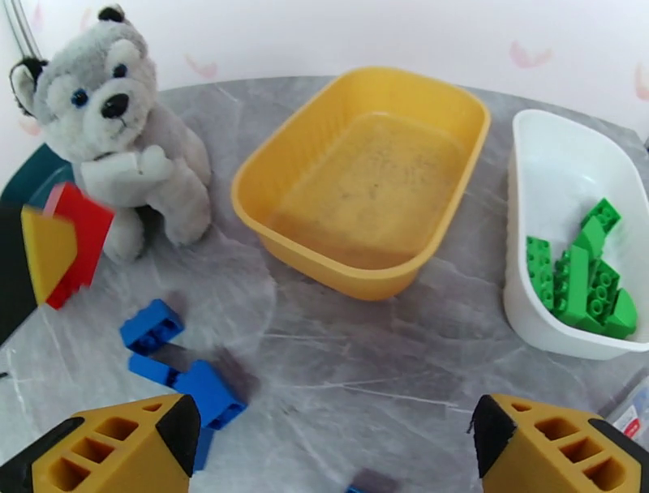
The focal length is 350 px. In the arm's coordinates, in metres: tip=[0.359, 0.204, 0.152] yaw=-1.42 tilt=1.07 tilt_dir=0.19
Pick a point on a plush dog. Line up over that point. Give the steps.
Plush dog: pixel (122, 130)
Spot straight below the gripper: (353, 435)
Gap right in the picture ≈ -0.146 m
Gap up in the picture ≈ 0.165 m
Picture right, in the arm's axes = (cos(yaw), sin(yaw)) = (cos(-1.42), sin(-1.42)) = (0.150, -0.989)
Picture up, in the arm's axes = (-sin(yaw), cos(yaw)) = (0.989, 0.150)
Move = gap right × picture right + gap up × picture up = -0.146 × (0.150, -0.989) + 0.165 × (0.989, 0.150) = (0.141, 0.169) m
New position = tip + move = (0.359, 0.204) + (0.141, 0.169) = (0.500, 0.373) m
Distance to move = √(0.141² + 0.169²) = 0.220 m
Lined up already (within 0.02 m)? 0.220 ≥ 0.02, so no
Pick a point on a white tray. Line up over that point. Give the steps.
White tray: pixel (560, 169)
Spot straight below the gripper: (353, 435)
Gap right in the picture ≈ 0.249 m
Gap up in the picture ≈ 0.239 m
Picture right, in the arm's axes = (cos(yaw), sin(yaw)) = (cos(-1.42), sin(-1.42)) = (0.150, -0.989)
Picture up, in the arm's axes = (-sin(yaw), cos(yaw)) = (0.989, 0.150)
Move = gap right × picture right + gap up × picture up = 0.249 × (0.150, -0.989) + 0.239 × (0.989, 0.150) = (0.274, -0.210) m
New position = tip + move = (0.359, 0.204) + (0.274, -0.210) = (0.633, -0.006) m
Distance to move = √(0.274² + (-0.210)²) = 0.345 m
Lined up already (within 0.02 m)? 0.345 ≥ 0.02, so no
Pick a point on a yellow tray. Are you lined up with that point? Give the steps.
Yellow tray: pixel (357, 279)
Spot straight below the gripper: (353, 435)
Gap right in the picture ≈ 0.007 m
Gap up in the picture ≈ 0.090 m
Picture right, in the arm's axes = (cos(yaw), sin(yaw)) = (cos(-1.42), sin(-1.42)) = (0.150, -0.989)
Picture up, in the arm's axes = (-sin(yaw), cos(yaw)) = (0.989, 0.150)
Move = gap right × picture right + gap up × picture up = 0.007 × (0.150, -0.989) + 0.090 × (0.989, 0.150) = (0.090, 0.007) m
New position = tip + move = (0.359, 0.204) + (0.090, 0.007) = (0.449, 0.211) m
Distance to move = √(0.090² + 0.007²) = 0.090 m
Lined up (within 0.02 m)? 0.090 ≥ 0.02, so no
